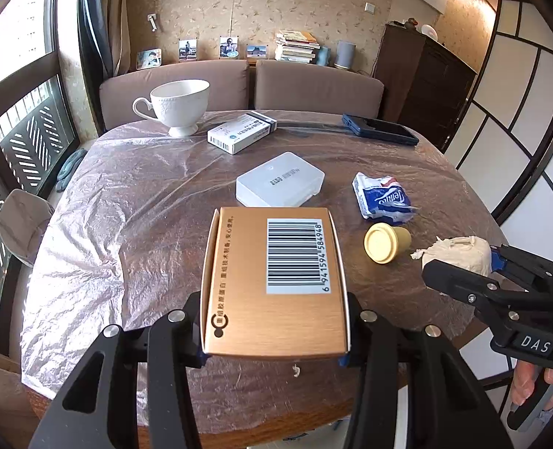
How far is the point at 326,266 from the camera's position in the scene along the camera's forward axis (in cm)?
7.5

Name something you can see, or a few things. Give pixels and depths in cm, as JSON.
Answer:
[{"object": "copper-coloured cardboard box", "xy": [276, 285], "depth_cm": 7.1}, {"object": "white teacup", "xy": [179, 103], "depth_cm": 23.8}, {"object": "round wooden table", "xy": [133, 245], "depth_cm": 17.5}, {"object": "tiny white scrap", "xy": [295, 371], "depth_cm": 13.2}, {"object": "crumpled blue-and-white tissue pack", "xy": [383, 199], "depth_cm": 22.0}, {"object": "brown cushioned bench", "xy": [236, 83], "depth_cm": 112.3}]

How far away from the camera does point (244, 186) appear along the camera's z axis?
0.206m

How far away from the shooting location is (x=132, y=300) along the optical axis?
0.145 meters

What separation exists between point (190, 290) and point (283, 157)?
0.167 metres

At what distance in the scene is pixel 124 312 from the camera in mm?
137

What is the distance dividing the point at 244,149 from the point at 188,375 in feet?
0.861

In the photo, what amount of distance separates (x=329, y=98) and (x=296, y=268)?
5.055 ft

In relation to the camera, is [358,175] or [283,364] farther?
[358,175]

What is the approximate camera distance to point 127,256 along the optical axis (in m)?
0.168

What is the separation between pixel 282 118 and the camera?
1.188ft

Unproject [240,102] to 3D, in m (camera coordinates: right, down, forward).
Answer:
(-0.213, -0.742, 1.218)

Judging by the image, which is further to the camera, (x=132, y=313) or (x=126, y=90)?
(x=126, y=90)

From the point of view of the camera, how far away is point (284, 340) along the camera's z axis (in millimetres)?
61

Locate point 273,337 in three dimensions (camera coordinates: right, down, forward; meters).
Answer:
(-0.001, 0.034, 0.062)

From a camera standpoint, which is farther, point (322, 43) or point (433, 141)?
point (433, 141)

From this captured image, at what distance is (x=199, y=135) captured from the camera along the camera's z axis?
301 millimetres

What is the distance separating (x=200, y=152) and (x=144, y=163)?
0.252 feet
